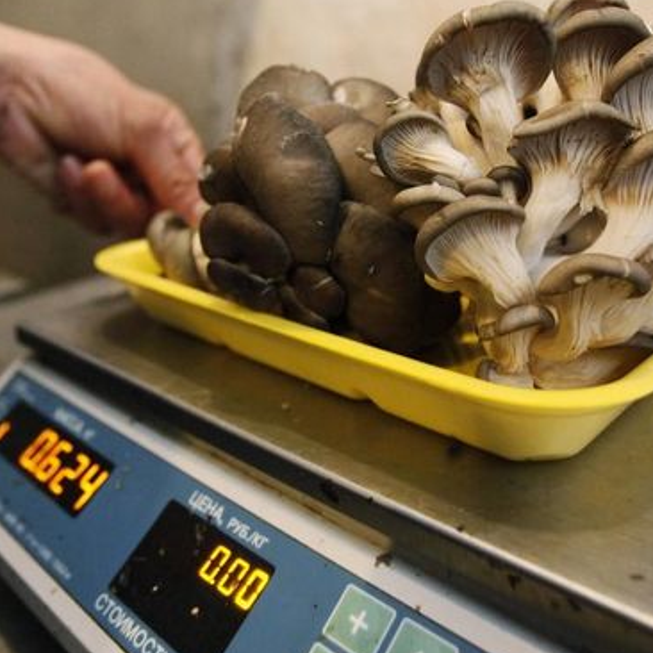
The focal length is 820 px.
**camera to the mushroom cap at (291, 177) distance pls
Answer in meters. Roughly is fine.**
0.31 metres.

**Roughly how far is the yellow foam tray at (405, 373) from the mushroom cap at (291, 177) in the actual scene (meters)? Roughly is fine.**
0.09 metres.

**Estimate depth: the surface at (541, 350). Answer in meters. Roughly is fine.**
0.28 metres.

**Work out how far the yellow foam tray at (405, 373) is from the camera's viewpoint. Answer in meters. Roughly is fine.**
0.28 metres.

